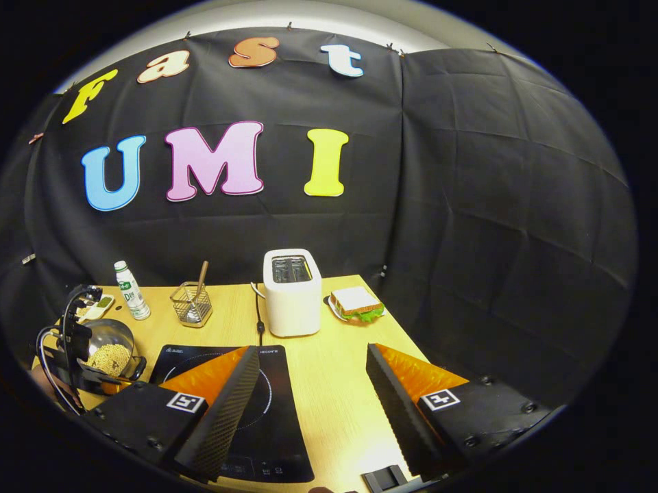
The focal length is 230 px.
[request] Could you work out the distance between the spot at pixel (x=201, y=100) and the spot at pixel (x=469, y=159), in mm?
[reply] ~1061 mm
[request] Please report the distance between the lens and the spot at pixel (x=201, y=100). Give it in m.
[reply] Approximately 0.549 m.
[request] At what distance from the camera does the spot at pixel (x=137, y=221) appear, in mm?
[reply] Estimated at 628 mm.
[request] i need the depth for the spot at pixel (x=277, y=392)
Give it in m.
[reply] Close to 0.282 m.
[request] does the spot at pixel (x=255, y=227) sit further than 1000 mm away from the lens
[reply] Nope.
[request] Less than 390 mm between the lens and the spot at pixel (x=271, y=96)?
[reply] Nope.
